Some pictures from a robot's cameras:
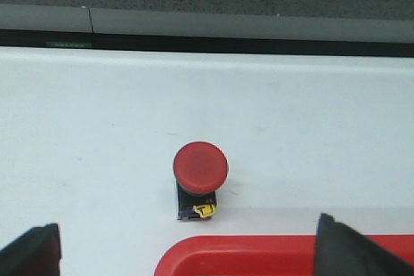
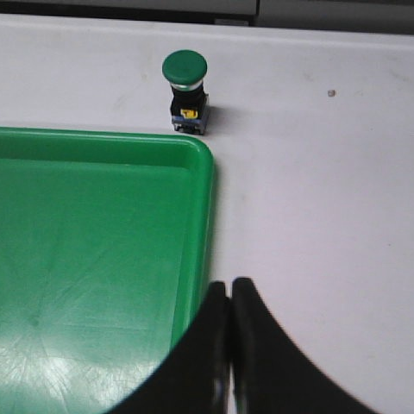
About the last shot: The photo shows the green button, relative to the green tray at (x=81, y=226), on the right.
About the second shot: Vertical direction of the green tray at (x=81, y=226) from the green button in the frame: down
